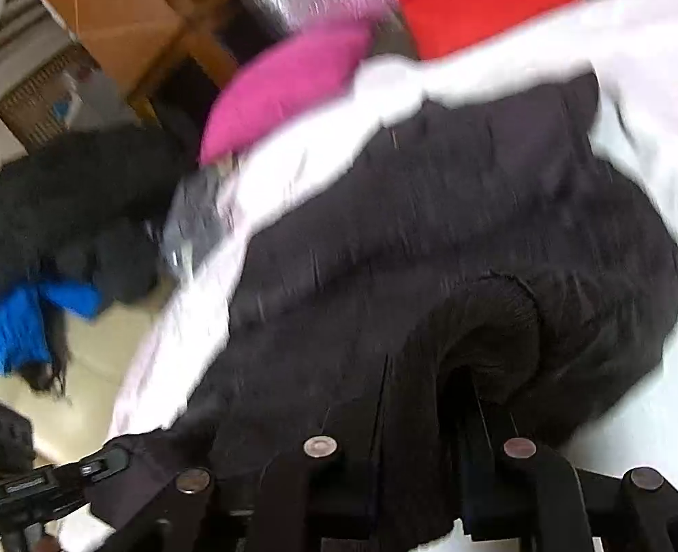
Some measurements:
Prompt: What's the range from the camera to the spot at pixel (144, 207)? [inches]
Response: about 35.7 in

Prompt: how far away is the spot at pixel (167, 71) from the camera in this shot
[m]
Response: about 1.081 m

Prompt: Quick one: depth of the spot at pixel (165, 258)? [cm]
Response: about 92.1 cm

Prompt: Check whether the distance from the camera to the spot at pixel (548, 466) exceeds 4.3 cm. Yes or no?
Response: yes

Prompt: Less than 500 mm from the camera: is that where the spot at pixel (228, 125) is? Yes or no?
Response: no

